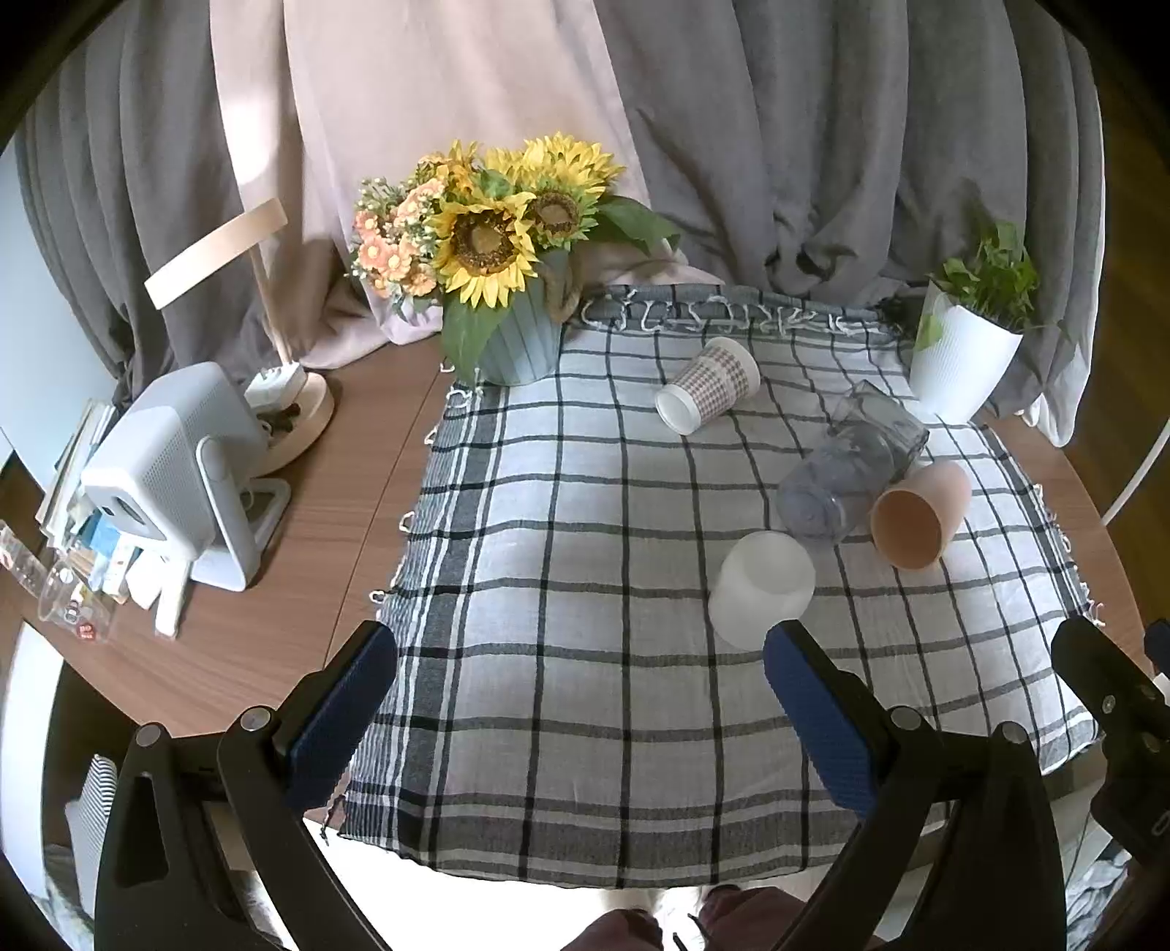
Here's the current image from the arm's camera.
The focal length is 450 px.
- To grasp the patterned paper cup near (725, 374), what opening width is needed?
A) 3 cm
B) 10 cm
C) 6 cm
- C
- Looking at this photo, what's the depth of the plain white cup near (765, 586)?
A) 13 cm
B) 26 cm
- B
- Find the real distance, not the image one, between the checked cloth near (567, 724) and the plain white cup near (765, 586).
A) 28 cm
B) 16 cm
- B
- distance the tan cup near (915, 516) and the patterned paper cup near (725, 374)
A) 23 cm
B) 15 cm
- A
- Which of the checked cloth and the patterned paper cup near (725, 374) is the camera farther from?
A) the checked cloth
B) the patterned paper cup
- B
